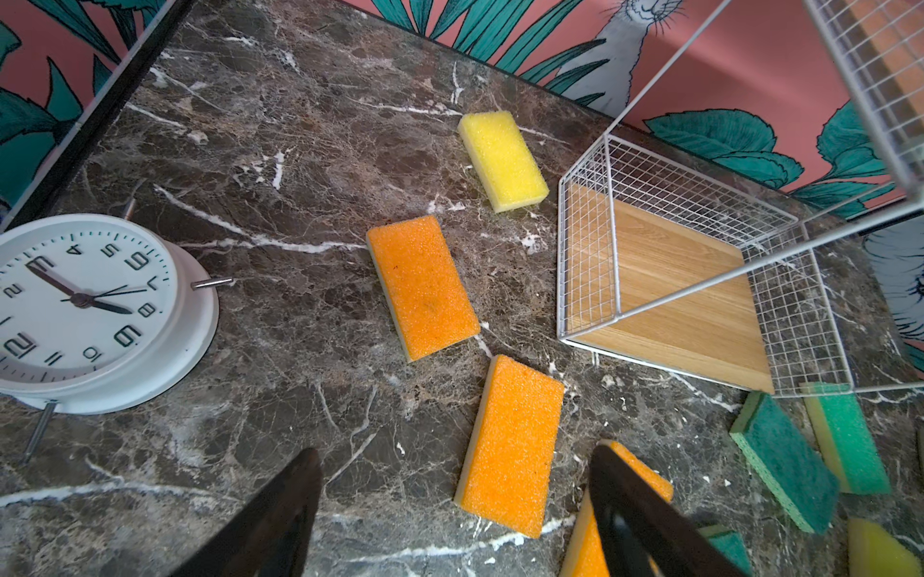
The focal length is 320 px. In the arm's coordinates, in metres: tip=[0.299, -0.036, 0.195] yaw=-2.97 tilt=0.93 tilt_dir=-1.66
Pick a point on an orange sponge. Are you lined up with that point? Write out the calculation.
Orange sponge: at (434, 317)
Going straight down, the gripper lands at: (377, 444)
Error right in the image ≈ 0.039 m
Error up in the image ≈ 0.094 m
Image right, in the arm's axes = (cos(yaw), sin(yaw)) = (cos(-2.97), sin(-2.97)) = (-0.985, -0.171)
Image up, in the arm's axes = (-sin(yaw), cos(yaw)) = (0.171, -0.985)
Move = error right × image right + error up × image up = 0.039 × (-0.985, -0.171) + 0.094 × (0.171, -0.985) = (-0.022, -0.099) m
New position = tip + move = (0.299, -0.036) + (-0.022, -0.099) = (0.277, -0.135) m
Distance to move = √((-0.022)² + (-0.099)²) = 0.101 m
Lined up (within 0.02 m)? 0.101 ≥ 0.02, so no
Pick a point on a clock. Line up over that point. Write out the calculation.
Clock: at (107, 321)
Going straight down, the gripper lands at: (377, 444)
Error right in the image ≈ -0.169 m
Error up in the image ≈ 0.065 m
Image right, in the arm's axes = (cos(yaw), sin(yaw)) = (cos(-2.97), sin(-2.97)) = (-0.985, -0.171)
Image up, in the arm's axes = (-sin(yaw), cos(yaw)) = (0.171, -0.985)
Move = error right × image right + error up × image up = -0.169 × (-0.985, -0.171) + 0.065 × (0.171, -0.985) = (0.178, -0.035) m
New position = tip + move = (0.299, -0.036) + (0.178, -0.035) = (0.477, -0.071) m
Distance to move = √(0.178² + (-0.035)²) = 0.181 m
Already lined up (within 0.02 m)? 0.181 ≥ 0.02, so no
